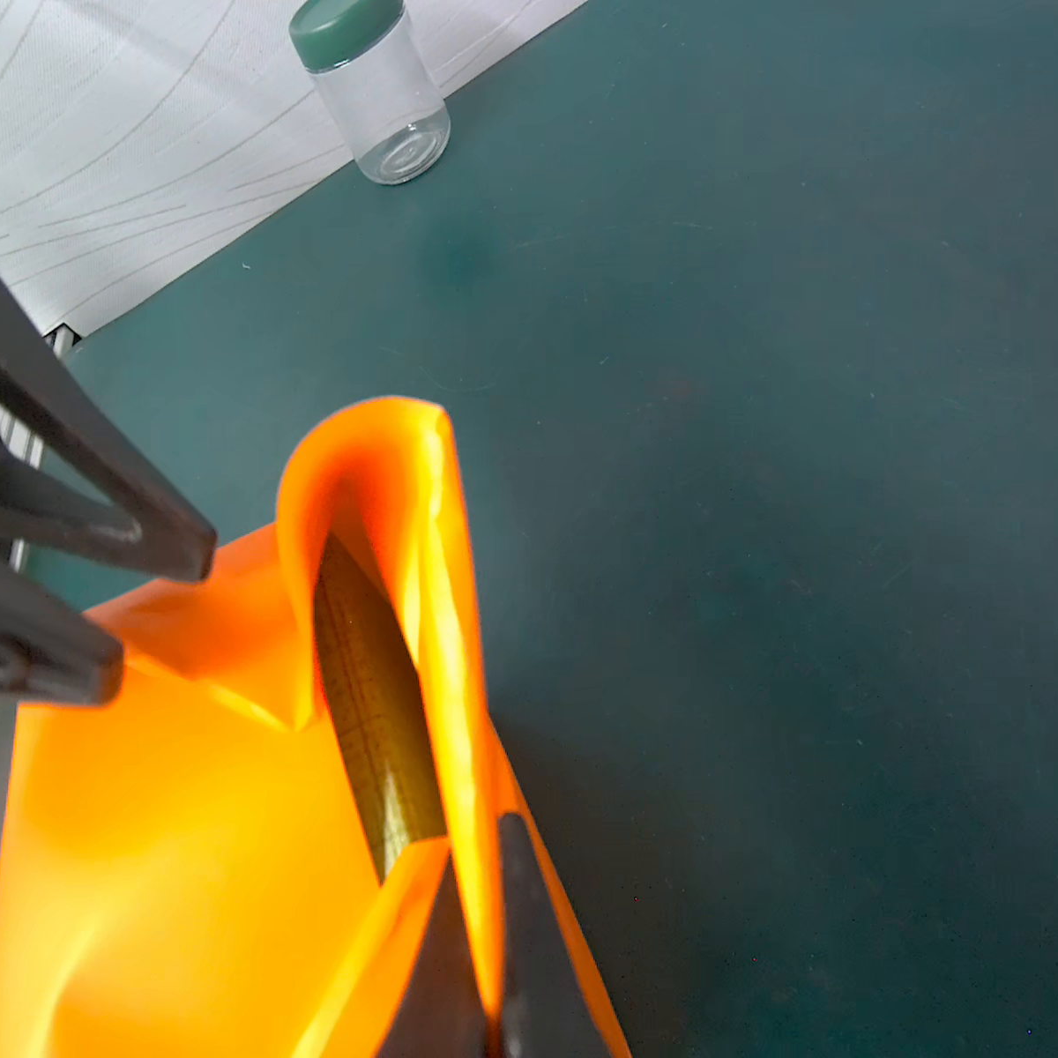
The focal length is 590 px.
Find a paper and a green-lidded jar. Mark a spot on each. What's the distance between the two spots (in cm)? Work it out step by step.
Paper: pixel (111, 130), depth ≈ 49.7 cm
Green-lidded jar: pixel (352, 38), depth ≈ 39.9 cm
Difference in the image plane ≈ 22.5 cm
Depth difference = 49.7 - 39.9 = 9.8 cm
Straight-line distance = sqrt(difference in the image plane^2 + depth difference^2) = sqrt(22.5^2 + 9.8^2) = 24.5 cm
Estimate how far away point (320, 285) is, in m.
0.457
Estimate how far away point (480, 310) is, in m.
0.371
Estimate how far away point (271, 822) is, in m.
0.109
